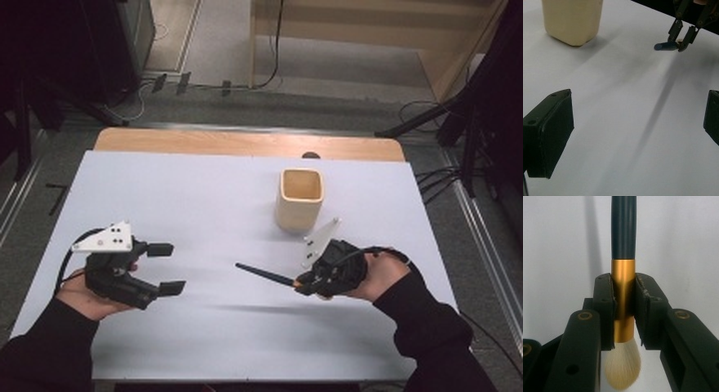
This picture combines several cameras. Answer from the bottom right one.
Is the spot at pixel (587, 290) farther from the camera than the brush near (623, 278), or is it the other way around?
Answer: The spot at pixel (587, 290).
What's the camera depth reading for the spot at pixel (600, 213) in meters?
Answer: 0.179 m.
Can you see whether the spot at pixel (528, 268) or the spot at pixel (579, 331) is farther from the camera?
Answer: The spot at pixel (528, 268).
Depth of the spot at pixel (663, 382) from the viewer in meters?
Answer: 0.158 m.
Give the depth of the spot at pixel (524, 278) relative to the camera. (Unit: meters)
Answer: 0.169 m.
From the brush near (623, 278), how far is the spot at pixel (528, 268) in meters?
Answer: 0.126 m.
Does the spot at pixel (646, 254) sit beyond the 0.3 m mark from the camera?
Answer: No.
